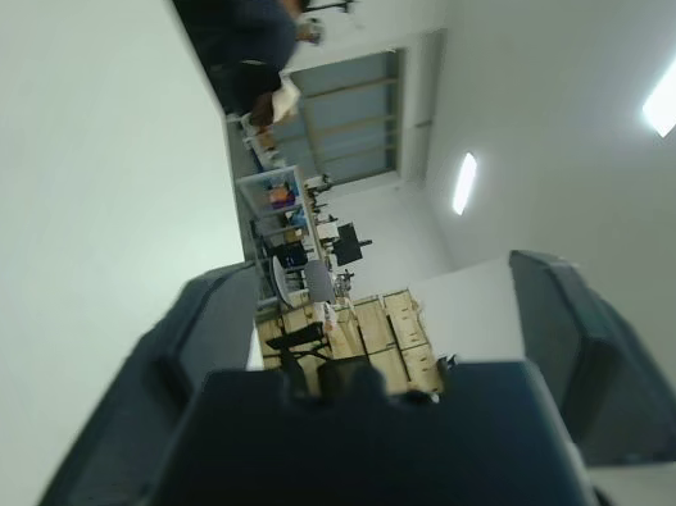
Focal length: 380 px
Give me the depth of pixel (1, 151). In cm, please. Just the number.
25.0
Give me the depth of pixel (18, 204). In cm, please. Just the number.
25.1
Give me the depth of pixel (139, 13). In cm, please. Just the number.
57.8
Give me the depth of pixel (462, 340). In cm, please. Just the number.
406.5
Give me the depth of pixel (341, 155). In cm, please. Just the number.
608.7
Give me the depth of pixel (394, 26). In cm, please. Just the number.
470.6
